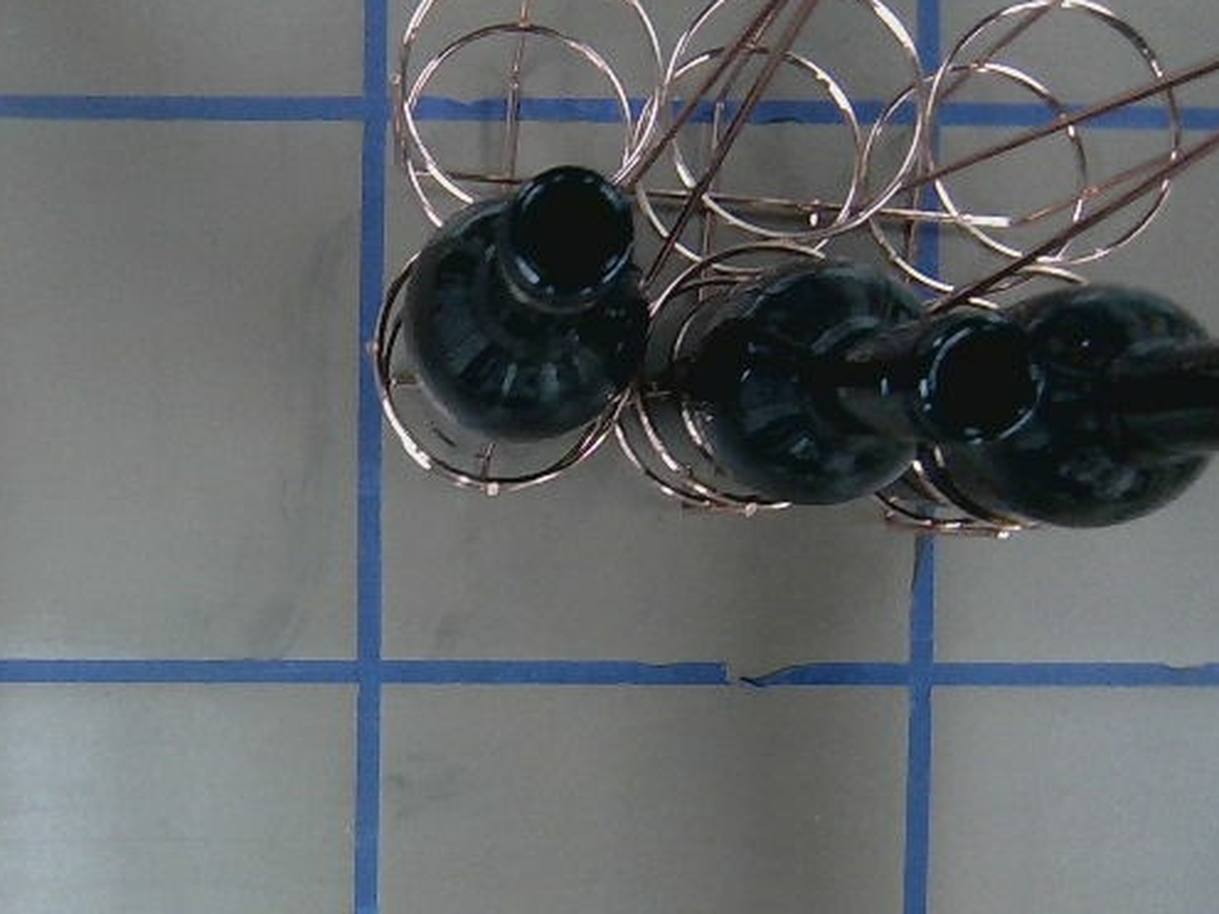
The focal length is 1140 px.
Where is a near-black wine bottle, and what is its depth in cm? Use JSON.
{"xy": [1126, 422], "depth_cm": 29.8}
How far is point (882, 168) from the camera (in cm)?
48.4
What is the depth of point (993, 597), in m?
0.490
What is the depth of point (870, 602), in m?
0.489
